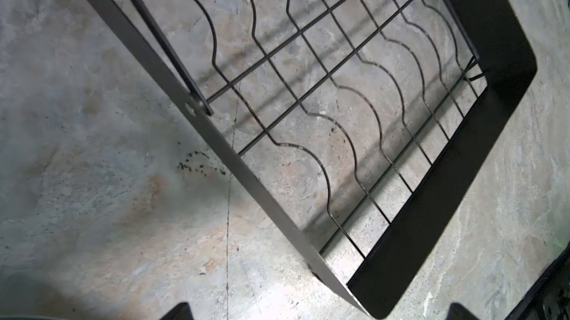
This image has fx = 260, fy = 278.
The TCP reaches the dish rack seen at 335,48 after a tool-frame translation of 1 cm right, 7 cm up and 18 cm forward.
